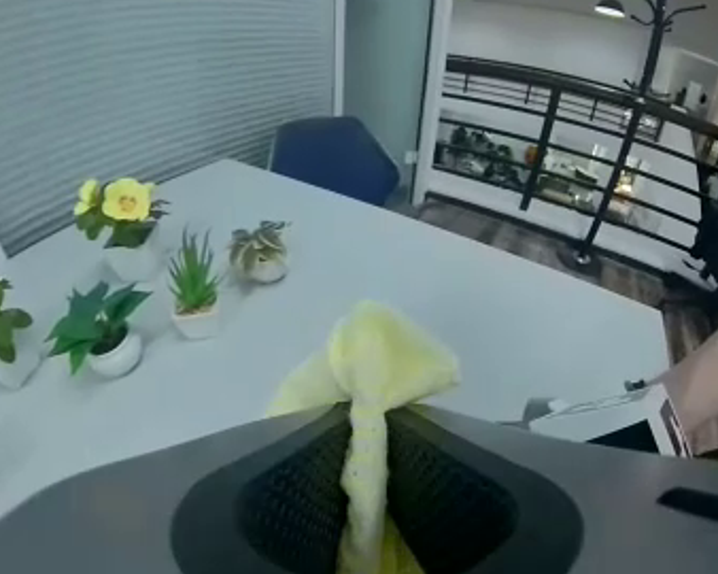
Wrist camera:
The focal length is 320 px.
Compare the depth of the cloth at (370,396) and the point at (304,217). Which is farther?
The point at (304,217)
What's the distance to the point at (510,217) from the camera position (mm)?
1990 millimeters
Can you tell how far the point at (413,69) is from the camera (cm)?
167.8 centimeters
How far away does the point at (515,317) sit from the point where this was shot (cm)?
39.4 centimeters
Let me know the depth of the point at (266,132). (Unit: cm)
90.6 centimeters
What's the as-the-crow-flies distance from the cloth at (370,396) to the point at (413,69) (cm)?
211.1 centimeters
